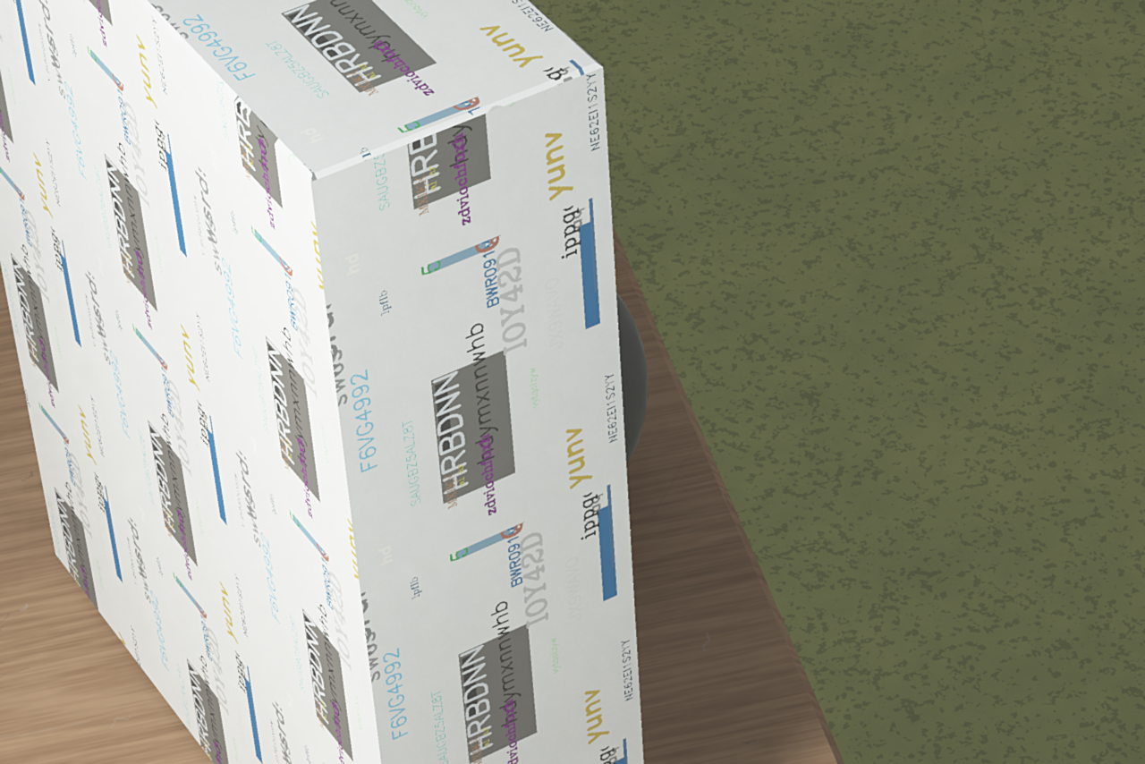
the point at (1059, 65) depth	2.52 m
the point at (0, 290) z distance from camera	0.91 m
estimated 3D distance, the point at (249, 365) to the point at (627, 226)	1.76 m
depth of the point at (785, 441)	2.25 m
